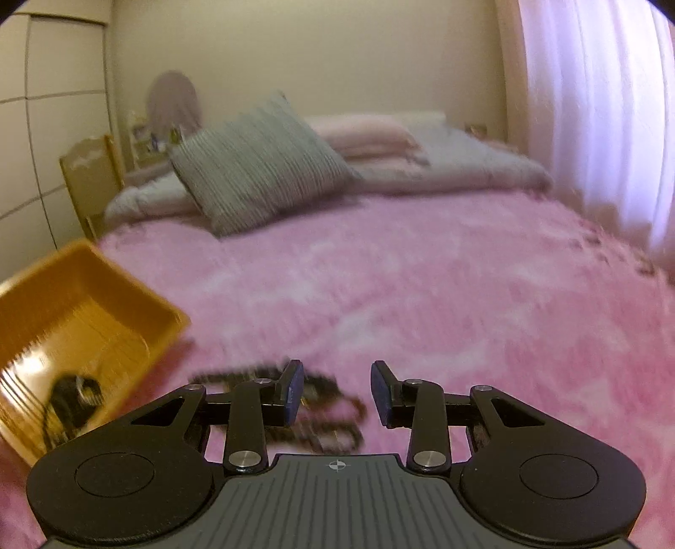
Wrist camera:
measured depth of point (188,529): 0.1 feet
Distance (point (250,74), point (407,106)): 3.5 feet
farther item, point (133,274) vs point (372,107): point (372,107)
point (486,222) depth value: 2.2 feet
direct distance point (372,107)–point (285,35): 2.6 feet
